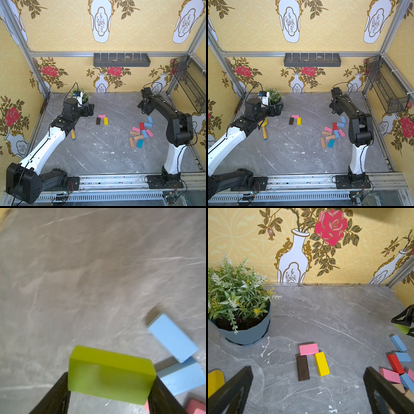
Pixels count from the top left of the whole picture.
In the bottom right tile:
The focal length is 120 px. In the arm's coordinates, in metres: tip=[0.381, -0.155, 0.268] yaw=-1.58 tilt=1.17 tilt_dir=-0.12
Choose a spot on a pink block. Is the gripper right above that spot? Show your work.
Pink block: at (308, 349)
Where the gripper would land: (280, 395)
Offset right in the picture ≈ 0.071 m
Offset up in the picture ≈ 0.112 m
Picture right, in the arm's axes = (cos(yaw), sin(yaw)) = (cos(-1.58), sin(-1.58)) = (-0.009, -1.000)
Picture up, in the arm's axes = (-sin(yaw), cos(yaw)) = (1.000, -0.009)
Move = offset right · picture right + offset up · picture up = 0.071 · (-0.009, -1.000) + 0.112 · (1.000, -0.009) = (0.111, -0.072) m
Target = tip + move = (0.381, -0.155) + (0.111, -0.072) = (0.492, -0.227) m
Length of the move = √(0.111² + (-0.072)²) = 0.132 m
Lined up (within 0.02 m)? 0.132 ≥ 0.02, so no
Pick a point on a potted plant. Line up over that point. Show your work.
Potted plant: at (245, 333)
Where the gripper would land: (280, 395)
Offset right in the picture ≈ -0.094 m
Offset up in the picture ≈ 0.092 m
Picture right, in the arm's axes = (cos(yaw), sin(yaw)) = (cos(-1.58), sin(-1.58)) = (-0.009, -1.000)
Picture up, in the arm's axes = (-sin(yaw), cos(yaw)) = (1.000, -0.009)
Move = offset right · picture right + offset up · picture up = -0.094 · (-0.009, -1.000) + 0.092 · (1.000, -0.009) = (0.093, 0.093) m
Target = tip + move = (0.381, -0.155) + (0.093, 0.093) = (0.474, -0.062) m
Length of the move = √(0.093² + 0.093²) = 0.132 m
Lined up before moving (within 0.02 m)? 0.132 ≥ 0.02, so no
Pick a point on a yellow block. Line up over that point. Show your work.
Yellow block: at (321, 364)
Where the gripper would land: (280, 395)
Offset right in the picture ≈ 0.111 m
Offset up in the picture ≈ 0.073 m
Picture right, in the arm's axes = (cos(yaw), sin(yaw)) = (cos(-1.58), sin(-1.58)) = (-0.009, -1.000)
Picture up, in the arm's axes = (-sin(yaw), cos(yaw)) = (1.000, -0.009)
Move = offset right · picture right + offset up · picture up = 0.111 · (-0.009, -1.000) + 0.073 · (1.000, -0.009) = (0.072, -0.112) m
Target = tip + move = (0.381, -0.155) + (0.072, -0.112) = (0.453, -0.267) m
Length of the move = √(0.072² + (-0.112)²) = 0.133 m
Lined up before moving (within 0.02 m)? 0.133 ≥ 0.02, so no
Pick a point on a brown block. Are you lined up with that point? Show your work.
Brown block: at (302, 368)
Where the gripper would land: (280, 395)
Offset right in the picture ≈ 0.053 m
Offset up in the picture ≈ 0.059 m
Picture right, in the arm's axes = (cos(yaw), sin(yaw)) = (cos(-1.58), sin(-1.58)) = (-0.009, -1.000)
Picture up, in the arm's axes = (-sin(yaw), cos(yaw)) = (1.000, -0.009)
Move = offset right · picture right + offset up · picture up = 0.053 · (-0.009, -1.000) + 0.059 · (1.000, -0.009) = (0.059, -0.054) m
Target = tip + move = (0.381, -0.155) + (0.059, -0.054) = (0.440, -0.209) m
Length of the move = √(0.059² + (-0.054)²) = 0.080 m
Lined up (within 0.02 m)? 0.080 ≥ 0.02, so no
